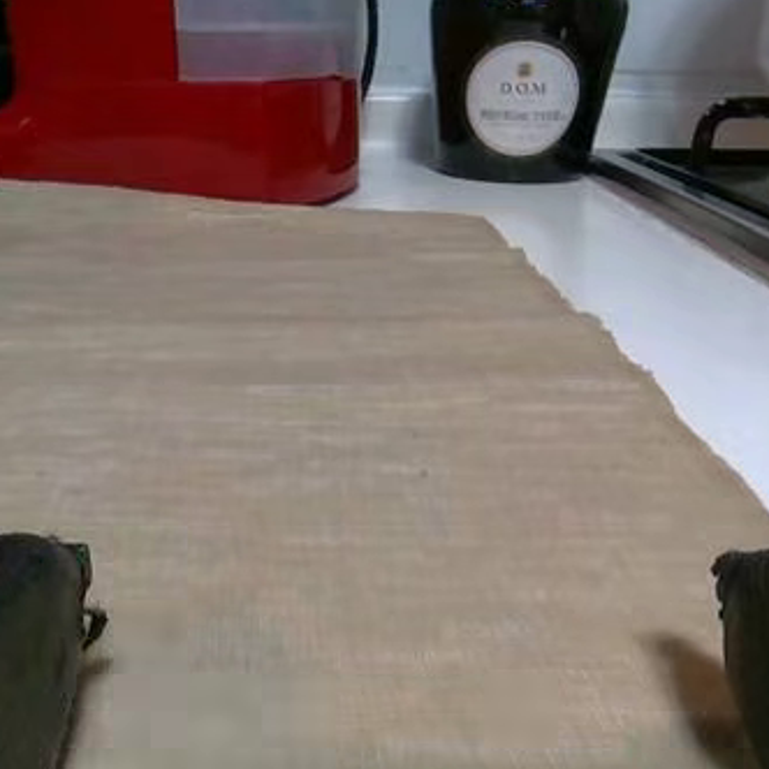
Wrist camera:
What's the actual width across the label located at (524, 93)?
5.6 cm.
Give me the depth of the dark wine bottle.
44.4 cm.
